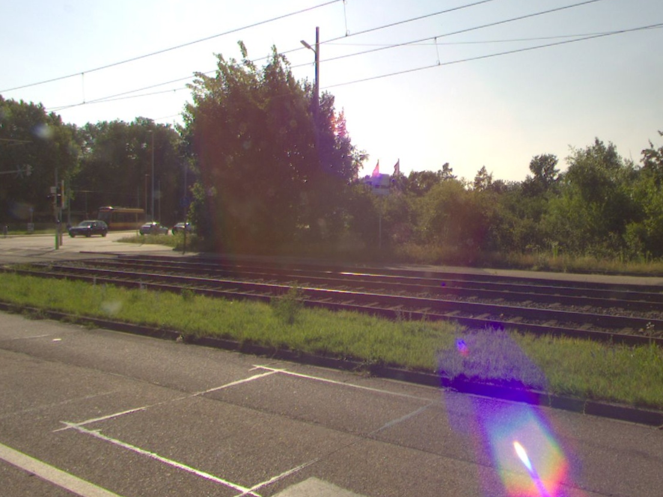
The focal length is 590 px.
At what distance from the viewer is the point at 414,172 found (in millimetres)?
49596

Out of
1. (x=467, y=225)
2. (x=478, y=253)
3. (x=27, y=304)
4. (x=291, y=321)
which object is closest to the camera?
(x=291, y=321)

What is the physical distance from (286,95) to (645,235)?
17972 millimetres

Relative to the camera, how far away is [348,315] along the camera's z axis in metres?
9.63

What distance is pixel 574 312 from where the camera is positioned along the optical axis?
10506 mm

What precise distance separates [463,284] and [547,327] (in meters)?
6.71

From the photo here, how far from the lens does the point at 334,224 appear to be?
3001 centimetres

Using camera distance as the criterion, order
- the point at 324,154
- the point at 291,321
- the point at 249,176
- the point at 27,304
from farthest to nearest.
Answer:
the point at 249,176
the point at 324,154
the point at 27,304
the point at 291,321

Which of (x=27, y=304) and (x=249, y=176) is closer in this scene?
(x=27, y=304)

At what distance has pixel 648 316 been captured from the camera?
9828 millimetres

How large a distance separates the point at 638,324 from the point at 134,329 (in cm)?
777

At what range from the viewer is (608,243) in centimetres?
2075

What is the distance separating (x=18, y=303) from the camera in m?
11.4

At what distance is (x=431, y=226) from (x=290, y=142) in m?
8.62

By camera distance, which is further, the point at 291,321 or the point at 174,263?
the point at 174,263

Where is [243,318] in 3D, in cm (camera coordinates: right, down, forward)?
(-127, 98, 898)

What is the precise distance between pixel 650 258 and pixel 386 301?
12041 mm

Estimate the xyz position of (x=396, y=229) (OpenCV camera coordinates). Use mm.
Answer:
(3051, -838, 27445)

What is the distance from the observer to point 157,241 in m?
41.0

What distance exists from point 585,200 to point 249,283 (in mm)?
14756

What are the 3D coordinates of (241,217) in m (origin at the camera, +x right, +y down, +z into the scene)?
(-4.99, -1.69, 34.21)

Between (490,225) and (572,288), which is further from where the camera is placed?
(490,225)

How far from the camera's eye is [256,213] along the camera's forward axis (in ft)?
110
